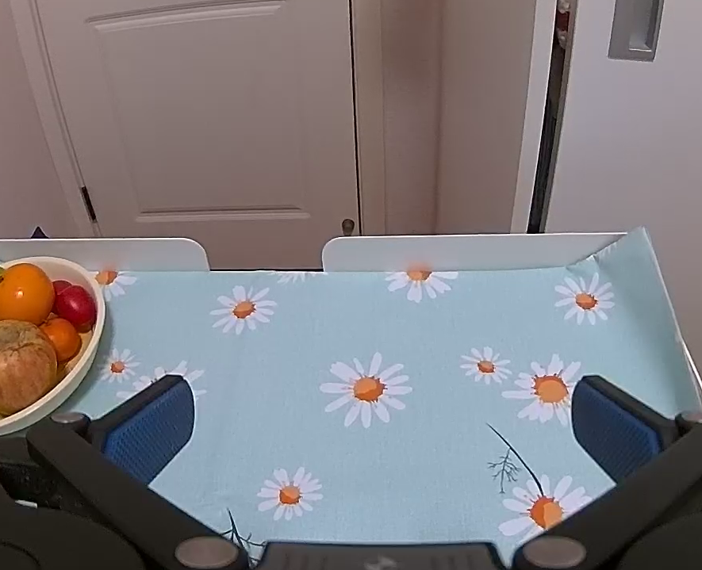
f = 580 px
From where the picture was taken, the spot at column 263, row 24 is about 1.198m away.
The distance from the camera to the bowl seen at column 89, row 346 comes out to 0.414m.
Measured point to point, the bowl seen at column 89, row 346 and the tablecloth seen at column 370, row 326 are 0.220m apart.
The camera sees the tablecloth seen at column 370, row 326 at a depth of 0.468m.
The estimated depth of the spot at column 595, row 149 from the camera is 0.505m.
